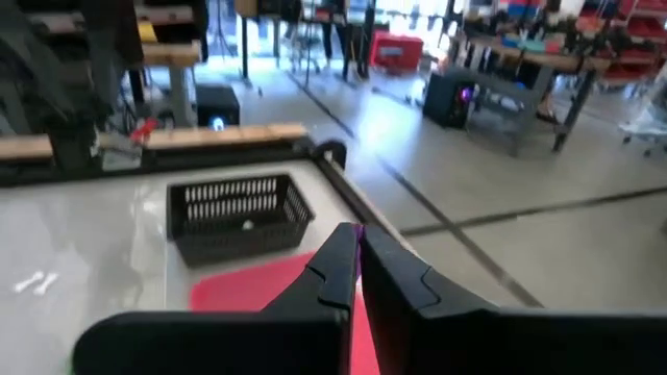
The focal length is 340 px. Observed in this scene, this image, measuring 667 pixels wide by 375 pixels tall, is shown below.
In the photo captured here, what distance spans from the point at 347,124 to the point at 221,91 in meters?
1.444

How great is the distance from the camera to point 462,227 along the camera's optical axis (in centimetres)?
196.4

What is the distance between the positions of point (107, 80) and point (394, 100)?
4181 millimetres

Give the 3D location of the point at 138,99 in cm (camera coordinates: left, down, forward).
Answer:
(145.4, -64.5, 252.1)

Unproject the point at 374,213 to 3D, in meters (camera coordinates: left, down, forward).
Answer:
(-0.059, 0.038, 0.472)

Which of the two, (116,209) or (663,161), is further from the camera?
(663,161)

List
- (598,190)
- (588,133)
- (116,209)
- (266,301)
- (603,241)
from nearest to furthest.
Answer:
(266,301) → (116,209) → (603,241) → (598,190) → (588,133)

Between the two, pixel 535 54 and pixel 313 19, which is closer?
pixel 535 54

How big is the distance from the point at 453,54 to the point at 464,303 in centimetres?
410.2

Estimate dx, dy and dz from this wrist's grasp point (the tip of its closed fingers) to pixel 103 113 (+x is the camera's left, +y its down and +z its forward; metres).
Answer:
(0.150, -0.063, 0.096)

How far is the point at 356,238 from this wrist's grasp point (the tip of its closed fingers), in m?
0.015

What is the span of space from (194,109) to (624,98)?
21.334ft

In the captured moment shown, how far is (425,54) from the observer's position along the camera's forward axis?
4795 millimetres

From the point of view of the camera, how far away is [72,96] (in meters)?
0.203

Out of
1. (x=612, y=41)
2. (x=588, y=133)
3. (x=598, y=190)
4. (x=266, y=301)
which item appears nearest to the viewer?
(x=266, y=301)

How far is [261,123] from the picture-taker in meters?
3.065

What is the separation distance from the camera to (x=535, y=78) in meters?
3.012

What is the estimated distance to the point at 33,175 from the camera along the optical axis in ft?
1.534

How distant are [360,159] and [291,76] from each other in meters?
2.515

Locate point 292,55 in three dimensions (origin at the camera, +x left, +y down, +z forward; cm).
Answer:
(53.7, -174.4, 454.4)

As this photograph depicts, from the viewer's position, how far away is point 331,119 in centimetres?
334.0

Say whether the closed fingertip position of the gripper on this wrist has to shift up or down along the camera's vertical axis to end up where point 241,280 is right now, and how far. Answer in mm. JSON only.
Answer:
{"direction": "down", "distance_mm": 62}

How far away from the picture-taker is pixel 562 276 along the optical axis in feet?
5.472

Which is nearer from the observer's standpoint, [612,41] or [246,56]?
[612,41]

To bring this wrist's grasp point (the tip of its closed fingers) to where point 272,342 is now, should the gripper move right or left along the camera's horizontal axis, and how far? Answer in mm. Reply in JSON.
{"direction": "left", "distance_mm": 17}

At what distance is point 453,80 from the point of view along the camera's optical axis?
321.8cm

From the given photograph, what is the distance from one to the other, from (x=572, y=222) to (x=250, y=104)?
2.937m
